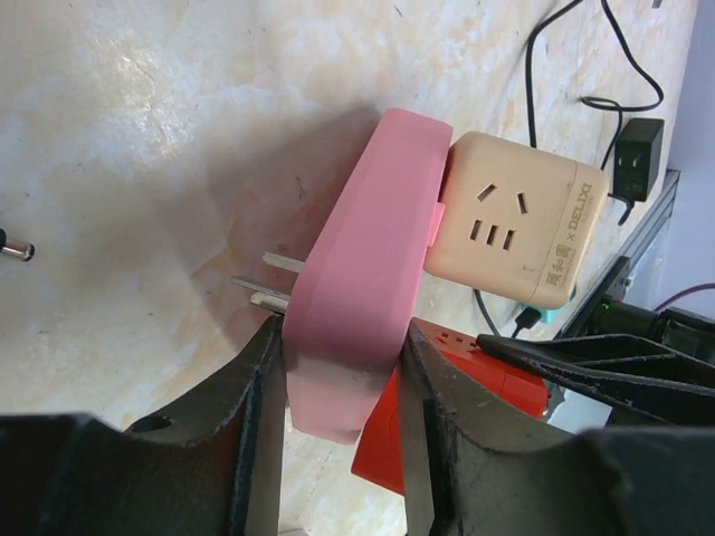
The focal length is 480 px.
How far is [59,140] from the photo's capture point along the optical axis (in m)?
0.130

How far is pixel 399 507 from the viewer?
14.07 inches

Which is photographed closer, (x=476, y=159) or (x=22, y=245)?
(x=22, y=245)

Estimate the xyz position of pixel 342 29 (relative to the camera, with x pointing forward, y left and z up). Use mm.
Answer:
(192, 6, 95)

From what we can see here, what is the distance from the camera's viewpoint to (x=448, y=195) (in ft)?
0.590

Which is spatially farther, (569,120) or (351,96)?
(569,120)

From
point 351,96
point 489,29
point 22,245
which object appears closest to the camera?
point 22,245

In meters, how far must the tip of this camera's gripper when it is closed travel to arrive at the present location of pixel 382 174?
0.053

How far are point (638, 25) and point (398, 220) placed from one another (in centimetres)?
43.0

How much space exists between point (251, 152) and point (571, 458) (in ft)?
0.522

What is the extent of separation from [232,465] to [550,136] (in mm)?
366

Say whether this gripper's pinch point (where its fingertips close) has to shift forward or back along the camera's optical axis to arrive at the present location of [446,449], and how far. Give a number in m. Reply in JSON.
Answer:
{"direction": "back", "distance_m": 0.075}

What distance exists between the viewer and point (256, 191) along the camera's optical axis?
184 mm

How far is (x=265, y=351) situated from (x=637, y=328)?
53.2 centimetres

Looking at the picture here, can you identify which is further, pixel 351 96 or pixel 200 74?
pixel 351 96

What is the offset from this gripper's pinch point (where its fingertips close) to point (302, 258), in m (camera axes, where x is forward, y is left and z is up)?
(0.063, 0.020, 0.023)

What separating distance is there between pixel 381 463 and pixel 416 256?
0.091 m

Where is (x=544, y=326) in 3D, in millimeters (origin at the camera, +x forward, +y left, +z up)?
(481, -185, -58)

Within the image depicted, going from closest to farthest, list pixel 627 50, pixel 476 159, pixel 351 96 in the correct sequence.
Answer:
1. pixel 476 159
2. pixel 351 96
3. pixel 627 50

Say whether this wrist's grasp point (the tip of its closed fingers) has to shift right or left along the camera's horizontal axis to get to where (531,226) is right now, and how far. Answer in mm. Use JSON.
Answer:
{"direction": "right", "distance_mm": 68}

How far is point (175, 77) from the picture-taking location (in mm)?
149

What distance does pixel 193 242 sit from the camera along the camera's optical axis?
0.559ft

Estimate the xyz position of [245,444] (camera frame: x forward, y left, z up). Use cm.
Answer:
(7.0, 1.7, -2.6)

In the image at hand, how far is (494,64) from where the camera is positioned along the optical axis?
0.280 metres

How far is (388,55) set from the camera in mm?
215

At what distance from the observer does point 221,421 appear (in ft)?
0.234

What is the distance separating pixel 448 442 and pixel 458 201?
4.77 inches
